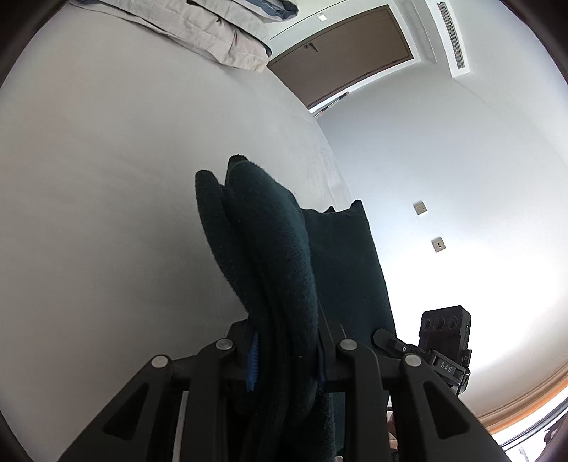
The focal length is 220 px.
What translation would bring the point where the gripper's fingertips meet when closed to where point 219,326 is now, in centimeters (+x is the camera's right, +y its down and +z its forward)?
(-6.2, 4.4, 6.4)

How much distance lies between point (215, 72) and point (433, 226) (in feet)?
5.160

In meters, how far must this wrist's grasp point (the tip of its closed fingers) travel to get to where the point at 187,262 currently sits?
0.115

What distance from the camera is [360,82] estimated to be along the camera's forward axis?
84.31 inches

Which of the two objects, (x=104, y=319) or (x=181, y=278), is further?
(x=181, y=278)

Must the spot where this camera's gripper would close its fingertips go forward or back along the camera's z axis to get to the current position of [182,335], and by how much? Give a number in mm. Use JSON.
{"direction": "forward", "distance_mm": 29}

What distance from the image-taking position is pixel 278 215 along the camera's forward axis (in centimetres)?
8.5

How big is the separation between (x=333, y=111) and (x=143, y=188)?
285.1 cm

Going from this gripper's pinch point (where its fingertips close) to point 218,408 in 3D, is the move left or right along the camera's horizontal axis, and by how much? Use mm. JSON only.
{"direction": "left", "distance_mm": 18}

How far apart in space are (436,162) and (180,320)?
1.954 metres

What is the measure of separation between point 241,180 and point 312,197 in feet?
1.666

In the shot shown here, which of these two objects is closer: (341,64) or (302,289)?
(302,289)

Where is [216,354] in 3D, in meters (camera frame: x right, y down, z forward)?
(-0.024, 0.039, 0.069)

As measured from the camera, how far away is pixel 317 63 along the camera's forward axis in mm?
1956

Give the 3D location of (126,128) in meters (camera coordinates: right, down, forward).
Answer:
(-0.181, -0.134, 0.174)

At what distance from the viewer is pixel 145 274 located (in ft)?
0.506

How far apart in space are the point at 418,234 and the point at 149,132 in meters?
1.637

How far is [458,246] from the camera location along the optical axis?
1.154 meters

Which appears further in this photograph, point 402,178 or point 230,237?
point 402,178

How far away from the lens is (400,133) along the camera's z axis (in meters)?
1.661

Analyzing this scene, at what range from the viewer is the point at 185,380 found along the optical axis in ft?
0.201

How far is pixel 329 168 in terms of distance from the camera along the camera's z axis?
916 mm

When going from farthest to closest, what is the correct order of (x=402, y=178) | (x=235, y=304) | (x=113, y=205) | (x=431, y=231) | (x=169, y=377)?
1. (x=402, y=178)
2. (x=431, y=231)
3. (x=235, y=304)
4. (x=113, y=205)
5. (x=169, y=377)

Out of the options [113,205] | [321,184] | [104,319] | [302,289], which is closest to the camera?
[302,289]

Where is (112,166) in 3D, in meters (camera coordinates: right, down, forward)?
(-0.167, -0.077, 0.152)

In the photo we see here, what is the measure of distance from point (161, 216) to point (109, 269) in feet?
0.254

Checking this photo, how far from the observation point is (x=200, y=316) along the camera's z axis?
0.182 metres
